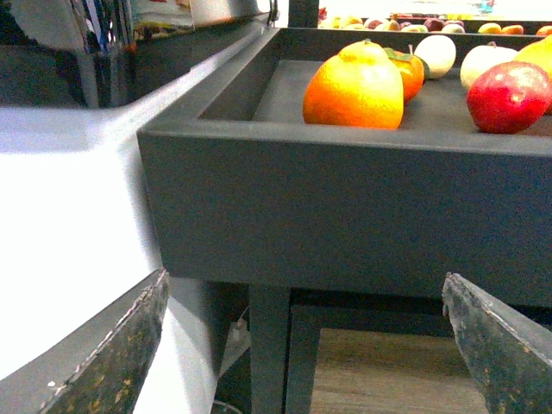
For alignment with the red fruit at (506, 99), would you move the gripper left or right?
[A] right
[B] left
[A] right
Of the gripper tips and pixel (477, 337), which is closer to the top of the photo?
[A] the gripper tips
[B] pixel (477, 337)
[A] the gripper tips
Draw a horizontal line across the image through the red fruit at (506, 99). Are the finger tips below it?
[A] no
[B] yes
[B] yes
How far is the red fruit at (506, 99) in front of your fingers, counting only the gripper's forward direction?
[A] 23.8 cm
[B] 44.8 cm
[A] 23.8 cm
